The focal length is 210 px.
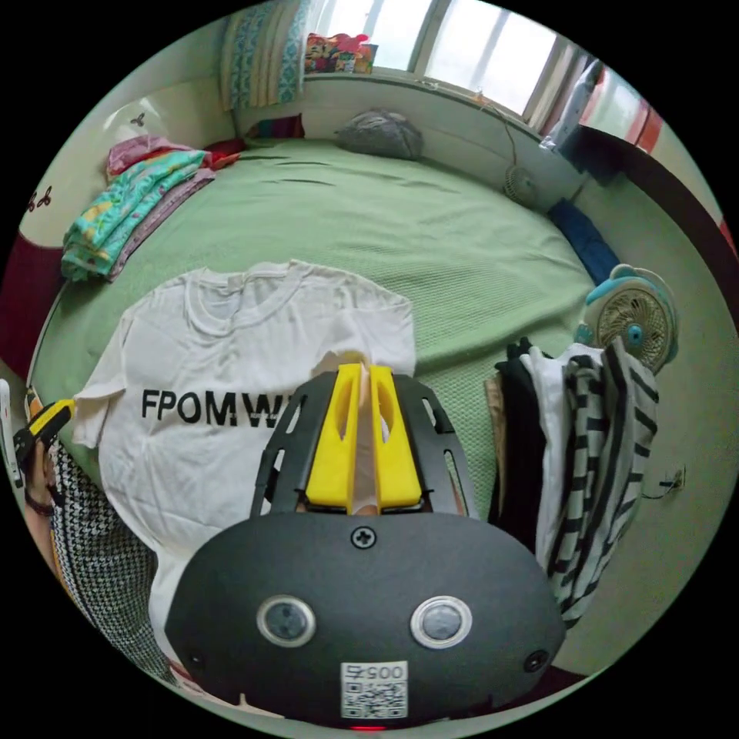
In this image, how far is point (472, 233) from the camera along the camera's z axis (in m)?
0.425

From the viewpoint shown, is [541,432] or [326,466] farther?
[541,432]

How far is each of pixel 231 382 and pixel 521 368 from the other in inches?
12.78

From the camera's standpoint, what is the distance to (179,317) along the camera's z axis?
0.230 metres

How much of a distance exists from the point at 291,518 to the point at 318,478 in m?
0.018

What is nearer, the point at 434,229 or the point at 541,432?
the point at 541,432

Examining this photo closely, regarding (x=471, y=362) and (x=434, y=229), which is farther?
(x=434, y=229)

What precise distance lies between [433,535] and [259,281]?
33.0cm

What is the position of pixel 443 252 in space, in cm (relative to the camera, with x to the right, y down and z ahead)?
(14.3, -23.0, 35.8)

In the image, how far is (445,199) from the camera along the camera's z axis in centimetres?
49.7

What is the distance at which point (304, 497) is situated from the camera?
2.38 inches

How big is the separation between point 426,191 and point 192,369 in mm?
742

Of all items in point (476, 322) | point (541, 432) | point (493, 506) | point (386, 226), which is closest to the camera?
point (541, 432)

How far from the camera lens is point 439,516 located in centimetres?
4.8

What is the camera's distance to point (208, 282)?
9.98 inches

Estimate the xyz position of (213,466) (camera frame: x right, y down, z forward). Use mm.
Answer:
(-171, 104, 188)

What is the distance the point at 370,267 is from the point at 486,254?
28.4 centimetres

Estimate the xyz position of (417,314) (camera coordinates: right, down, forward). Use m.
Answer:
(0.072, -0.084, 0.298)

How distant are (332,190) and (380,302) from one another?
39.1cm

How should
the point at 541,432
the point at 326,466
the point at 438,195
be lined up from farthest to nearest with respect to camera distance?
the point at 438,195
the point at 541,432
the point at 326,466

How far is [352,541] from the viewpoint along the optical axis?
44 mm

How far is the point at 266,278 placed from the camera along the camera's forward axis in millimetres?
272

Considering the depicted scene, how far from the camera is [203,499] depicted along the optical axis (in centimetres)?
17.3
